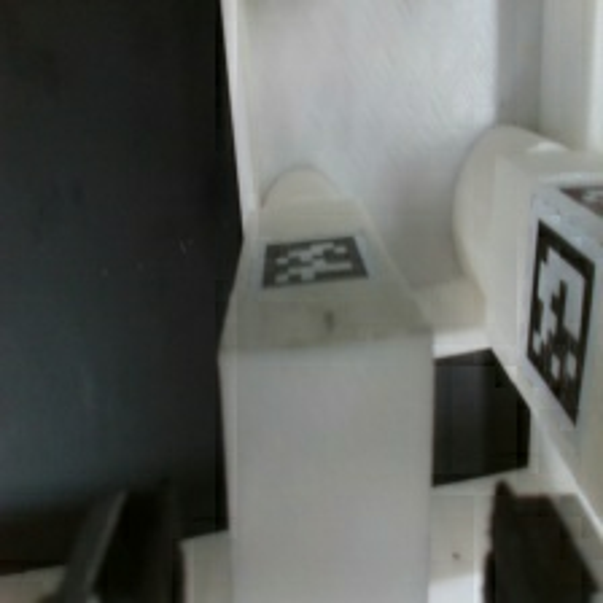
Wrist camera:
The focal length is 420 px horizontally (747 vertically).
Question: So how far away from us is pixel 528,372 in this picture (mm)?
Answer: 114

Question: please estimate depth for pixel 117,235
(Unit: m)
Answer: 0.145

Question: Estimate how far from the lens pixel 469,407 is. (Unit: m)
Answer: 0.165

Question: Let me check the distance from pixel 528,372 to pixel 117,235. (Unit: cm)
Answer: 13.0

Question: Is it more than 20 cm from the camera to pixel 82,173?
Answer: No

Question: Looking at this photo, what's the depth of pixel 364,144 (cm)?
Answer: 14.3

